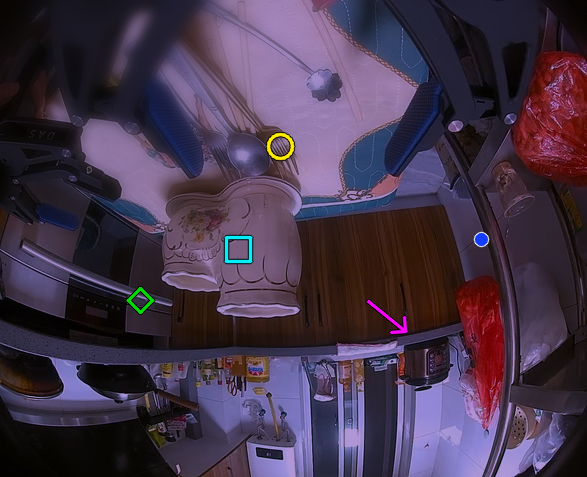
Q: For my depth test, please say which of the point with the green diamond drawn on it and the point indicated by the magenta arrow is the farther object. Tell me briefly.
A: The point indicated by the magenta arrow is further.
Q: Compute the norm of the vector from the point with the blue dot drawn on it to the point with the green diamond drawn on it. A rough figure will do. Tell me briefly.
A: Best guess: 129 cm.
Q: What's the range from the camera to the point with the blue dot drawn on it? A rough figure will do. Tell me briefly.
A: It's roughly 75 cm from the lens.
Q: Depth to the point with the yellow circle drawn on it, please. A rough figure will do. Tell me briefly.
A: Roughly 22 cm from the viewpoint.
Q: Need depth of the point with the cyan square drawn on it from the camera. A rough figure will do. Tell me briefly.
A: That's 20 cm.
